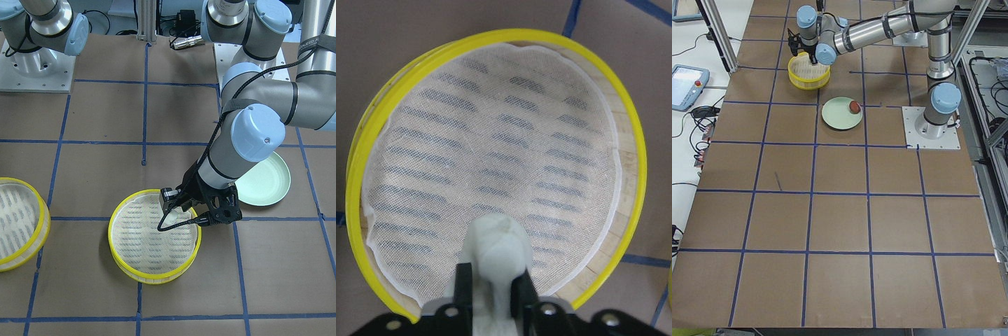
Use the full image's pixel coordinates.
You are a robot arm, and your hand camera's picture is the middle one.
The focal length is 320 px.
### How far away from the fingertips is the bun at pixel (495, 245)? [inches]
0.8 in.

